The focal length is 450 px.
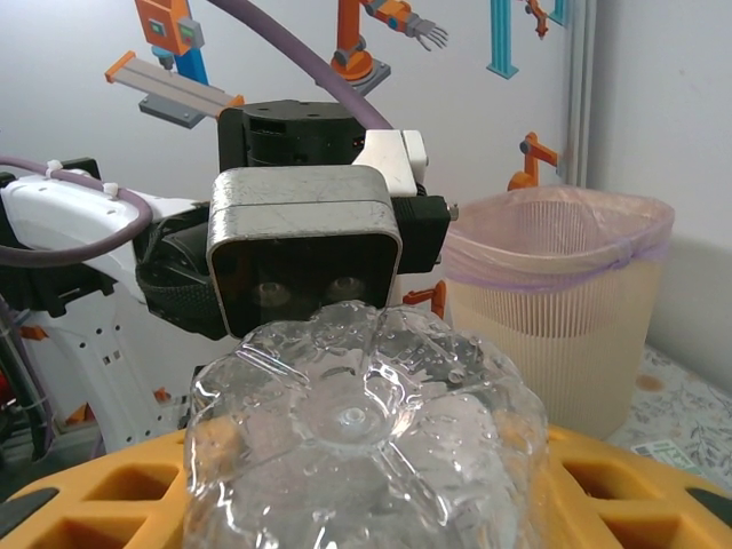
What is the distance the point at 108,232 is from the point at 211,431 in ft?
0.880

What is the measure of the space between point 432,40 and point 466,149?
189mm

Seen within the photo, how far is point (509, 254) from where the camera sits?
0.470 m

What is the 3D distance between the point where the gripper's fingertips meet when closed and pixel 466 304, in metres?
0.480

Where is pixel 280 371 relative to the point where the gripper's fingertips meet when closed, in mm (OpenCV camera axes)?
(-15, -18, -21)

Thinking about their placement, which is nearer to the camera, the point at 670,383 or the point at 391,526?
the point at 391,526

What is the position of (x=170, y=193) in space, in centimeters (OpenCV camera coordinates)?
(-30.1, -12.2, 68.8)

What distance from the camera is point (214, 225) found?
96 millimetres

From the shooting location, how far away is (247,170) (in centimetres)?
10.5

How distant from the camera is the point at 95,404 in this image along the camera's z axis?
436mm

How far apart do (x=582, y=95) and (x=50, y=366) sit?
1.012 meters

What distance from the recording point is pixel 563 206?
2.162ft

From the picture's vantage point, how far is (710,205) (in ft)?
2.210

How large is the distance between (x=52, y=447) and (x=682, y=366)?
1025 millimetres

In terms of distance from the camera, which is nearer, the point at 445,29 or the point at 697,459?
the point at 697,459

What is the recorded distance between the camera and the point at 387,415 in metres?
0.064

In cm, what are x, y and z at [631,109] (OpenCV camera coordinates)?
(46.2, -28.7, 77.9)

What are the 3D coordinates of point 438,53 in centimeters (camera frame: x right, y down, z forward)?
(11.8, -36.2, 73.7)

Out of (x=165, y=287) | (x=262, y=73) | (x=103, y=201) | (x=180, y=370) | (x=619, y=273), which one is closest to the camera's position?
(x=165, y=287)

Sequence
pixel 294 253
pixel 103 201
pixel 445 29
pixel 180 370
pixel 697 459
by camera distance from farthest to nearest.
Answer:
pixel 180 370, pixel 445 29, pixel 697 459, pixel 103 201, pixel 294 253

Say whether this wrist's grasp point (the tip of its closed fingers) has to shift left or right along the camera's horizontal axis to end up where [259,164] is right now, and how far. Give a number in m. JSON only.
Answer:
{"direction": "left", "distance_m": 0.045}

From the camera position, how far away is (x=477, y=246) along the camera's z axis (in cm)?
50.8

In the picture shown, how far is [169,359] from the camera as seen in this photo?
31.63 inches

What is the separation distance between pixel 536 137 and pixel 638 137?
0.167 m

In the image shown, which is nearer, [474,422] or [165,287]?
[474,422]

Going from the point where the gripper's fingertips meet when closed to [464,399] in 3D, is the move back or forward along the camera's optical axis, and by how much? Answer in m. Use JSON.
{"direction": "back", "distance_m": 0.027}

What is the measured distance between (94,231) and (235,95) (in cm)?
44.7
